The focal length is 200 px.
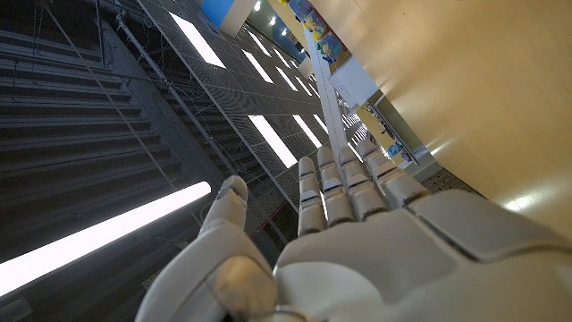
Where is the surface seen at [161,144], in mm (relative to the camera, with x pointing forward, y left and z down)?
(3778, 2397, -466)

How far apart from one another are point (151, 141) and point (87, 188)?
50.07 inches

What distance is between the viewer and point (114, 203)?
8.947ft

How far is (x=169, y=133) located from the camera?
379.3 centimetres

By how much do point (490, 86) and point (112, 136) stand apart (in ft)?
13.825

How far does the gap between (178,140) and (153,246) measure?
5.995 ft

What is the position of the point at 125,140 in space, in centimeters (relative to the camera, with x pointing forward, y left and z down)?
(329.3, 268.2, -46.1)

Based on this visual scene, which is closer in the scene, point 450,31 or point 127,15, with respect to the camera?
point 450,31

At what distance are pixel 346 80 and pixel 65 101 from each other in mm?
5547

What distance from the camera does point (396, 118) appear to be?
16.314ft

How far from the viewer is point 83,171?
8.781ft

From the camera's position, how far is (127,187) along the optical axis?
9.744ft

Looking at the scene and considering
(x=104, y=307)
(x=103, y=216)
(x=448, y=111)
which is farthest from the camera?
(x=103, y=216)

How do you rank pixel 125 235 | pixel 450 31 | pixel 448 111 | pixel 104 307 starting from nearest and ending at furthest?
1. pixel 450 31
2. pixel 448 111
3. pixel 125 235
4. pixel 104 307

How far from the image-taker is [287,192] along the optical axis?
11.676 ft

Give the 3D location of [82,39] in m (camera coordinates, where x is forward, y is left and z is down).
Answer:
(3.841, 3.955, -2.331)

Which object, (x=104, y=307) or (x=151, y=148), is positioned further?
(x=151, y=148)

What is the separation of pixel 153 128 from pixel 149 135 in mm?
256

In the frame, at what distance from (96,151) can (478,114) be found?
13.284 feet

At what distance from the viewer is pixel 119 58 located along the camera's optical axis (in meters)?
3.816

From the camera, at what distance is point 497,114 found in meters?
0.331

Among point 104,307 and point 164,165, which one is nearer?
point 104,307

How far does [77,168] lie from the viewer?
8.665 ft
